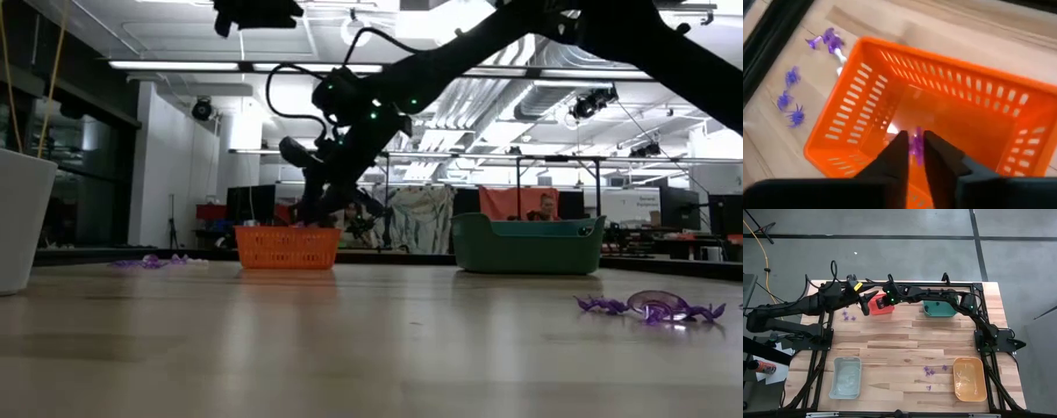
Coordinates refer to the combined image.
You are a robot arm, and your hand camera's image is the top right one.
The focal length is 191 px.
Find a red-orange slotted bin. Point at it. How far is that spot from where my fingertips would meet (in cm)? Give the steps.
Where the fingertips would meet: pixel (917, 137), depth ~ 10.9 cm
Red-orange slotted bin: pixel (943, 112), depth ~ 17.4 cm
Ahead = object depth - fingertip depth = 17.4 - 10.9 = 6.5 cm
Right of the fingertips ~ 3.0 cm
Down from the fingertips ~ -1.3 cm
Total distance = sqrt(ahead**2 + right**2 + down**2) = sqrt(6.5**2 + 3.0**2 + (-1.3)**2) = 7.3 cm
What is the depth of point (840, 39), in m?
0.26
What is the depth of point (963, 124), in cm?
16.4
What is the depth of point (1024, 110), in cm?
12.5
